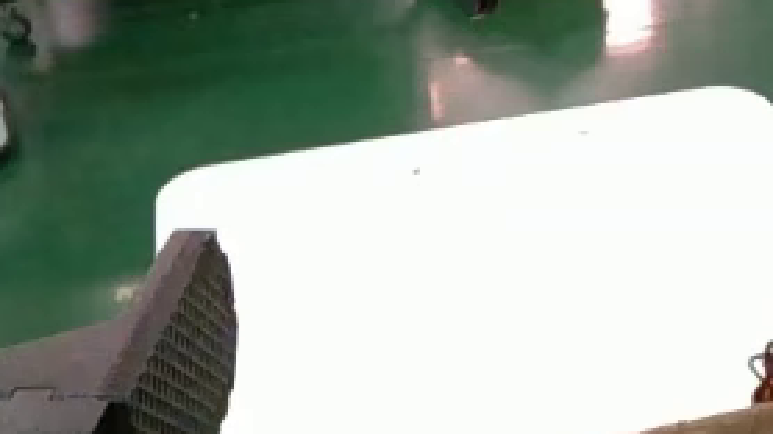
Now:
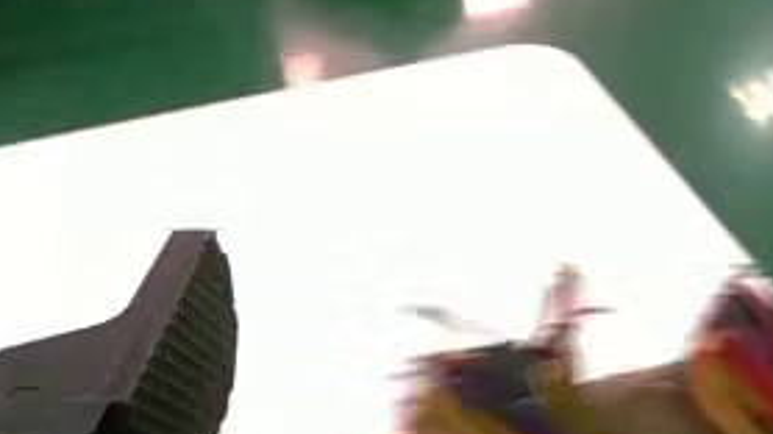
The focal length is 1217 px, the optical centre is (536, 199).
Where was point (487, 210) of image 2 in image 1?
[688, 233]
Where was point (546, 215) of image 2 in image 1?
[742, 240]
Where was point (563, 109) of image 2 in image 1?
[751, 145]
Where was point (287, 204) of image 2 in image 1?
[506, 219]
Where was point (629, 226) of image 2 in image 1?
out of view
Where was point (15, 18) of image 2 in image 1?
[185, 37]
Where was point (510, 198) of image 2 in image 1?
[707, 224]
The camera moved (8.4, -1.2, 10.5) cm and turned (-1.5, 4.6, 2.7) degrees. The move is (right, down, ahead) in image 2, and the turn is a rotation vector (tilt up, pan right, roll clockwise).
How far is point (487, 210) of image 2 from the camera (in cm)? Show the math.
Match in image 1: (688, 233)
Lens distortion: small
Corrected for the turn = (688, 233) rotated by (1.5, -4.6, -2.7) degrees = (590, 196)
Disparity in x = 590 - 487 = 103 px
Pixels from centre = 590 - 536 = 54 px
Depth = (focal length * move right - pixels from centre * move ahead) / disparity = (1217 * 8.4 - 54 * 10.5) / 103 = (10222.8 - 567) / 103 = 9655.8 / 103 = 93.7 cm
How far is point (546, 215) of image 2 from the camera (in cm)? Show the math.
Match in image 1: (742, 240)
Lens distortion: small
Corrected for the turn = (742, 240) rotated by (1.5, -4.6, -2.7) degrees = (644, 201)
Disparity in x = 644 - 546 = 98 px
Pixels from centre = 644 - 536 = 108 px
Depth = (focal length * move right - pixels from centre * move ahead) / disparity = (1217 * 8.4 - 108 * 10.5) / 98 = (10222.8 - 1134) / 98 = 9088.8 / 98 = 92.7 cm
